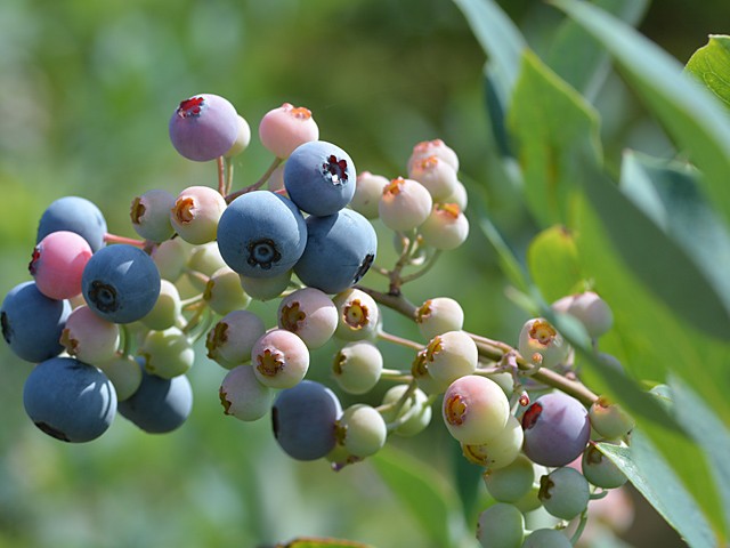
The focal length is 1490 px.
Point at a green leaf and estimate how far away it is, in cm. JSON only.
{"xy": [551, 139], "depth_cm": 26.4}
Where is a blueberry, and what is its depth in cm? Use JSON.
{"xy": [70, 400], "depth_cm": 24.0}
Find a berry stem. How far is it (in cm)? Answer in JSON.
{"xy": [257, 183], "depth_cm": 24.3}
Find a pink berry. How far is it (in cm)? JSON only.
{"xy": [59, 264], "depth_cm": 24.0}
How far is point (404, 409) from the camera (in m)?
0.253
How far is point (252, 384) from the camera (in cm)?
23.6
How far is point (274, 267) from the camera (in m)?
0.223
